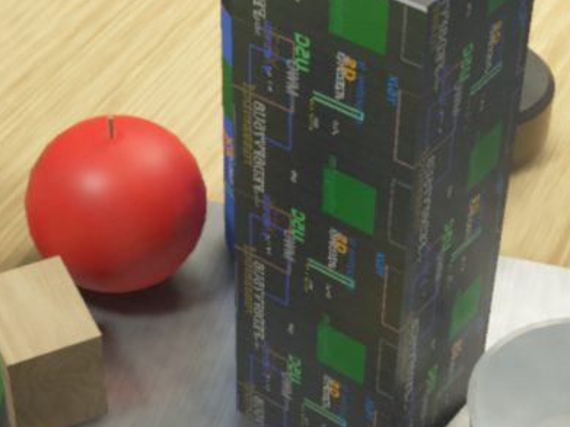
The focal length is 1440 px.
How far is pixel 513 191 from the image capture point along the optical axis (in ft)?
2.235

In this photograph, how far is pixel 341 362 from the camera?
515 millimetres

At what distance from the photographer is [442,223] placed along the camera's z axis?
478 mm

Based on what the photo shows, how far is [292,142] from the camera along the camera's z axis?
46.9cm

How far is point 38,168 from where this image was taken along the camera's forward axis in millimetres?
597

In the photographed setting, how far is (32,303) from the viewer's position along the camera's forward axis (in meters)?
0.558

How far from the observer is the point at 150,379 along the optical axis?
0.588 meters
